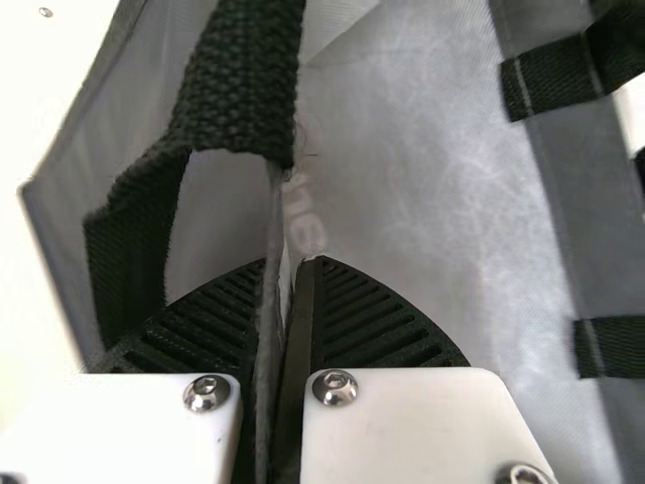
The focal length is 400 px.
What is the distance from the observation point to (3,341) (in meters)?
0.359
